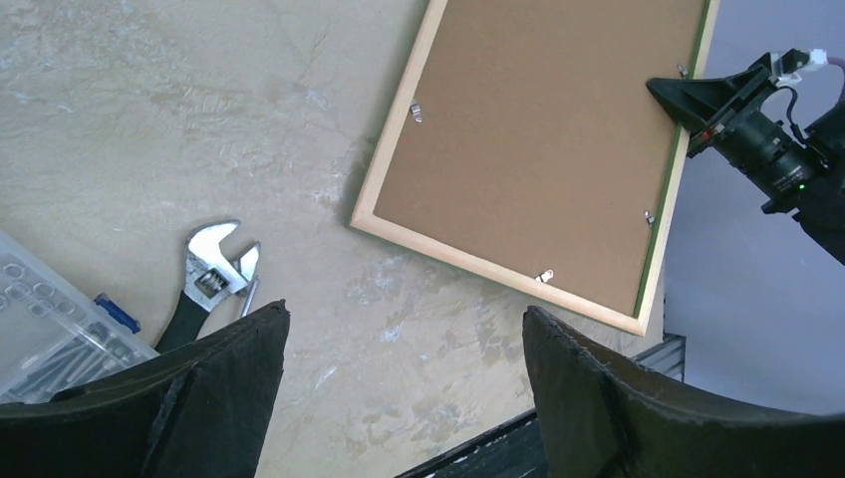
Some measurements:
What lateral correction lines the TCP up with the wrench near x=218, y=278? Tell me briefly.
Answer: For the wrench near x=218, y=278: 13.6 centimeters left.
Moving forward 5 centimeters along where it's aimed, does the hand stay short of the wrench near x=218, y=278? Answer yes or no.
Answer: yes
